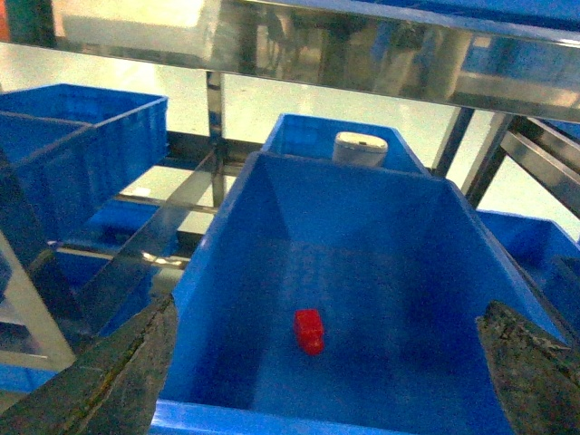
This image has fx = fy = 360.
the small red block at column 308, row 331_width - 39 mm
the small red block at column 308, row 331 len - 60 mm
